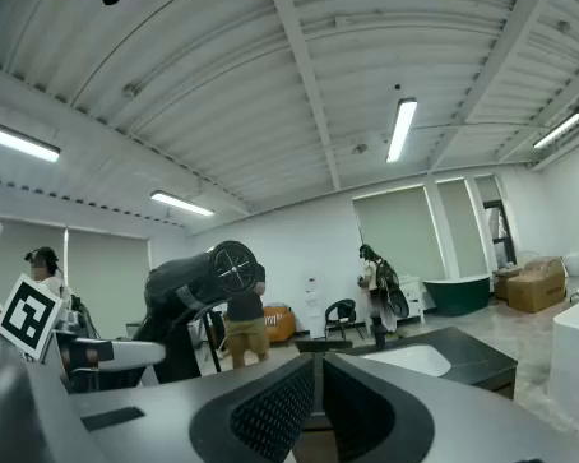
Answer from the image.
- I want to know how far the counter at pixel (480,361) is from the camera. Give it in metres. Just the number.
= 0.37
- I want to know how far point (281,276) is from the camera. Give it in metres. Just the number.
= 3.66
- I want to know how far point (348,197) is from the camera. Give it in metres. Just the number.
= 3.60
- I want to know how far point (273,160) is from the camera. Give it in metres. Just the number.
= 2.67
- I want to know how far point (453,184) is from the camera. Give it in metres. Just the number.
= 3.04
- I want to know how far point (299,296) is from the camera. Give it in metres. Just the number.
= 3.48
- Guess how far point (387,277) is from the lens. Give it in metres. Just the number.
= 2.38
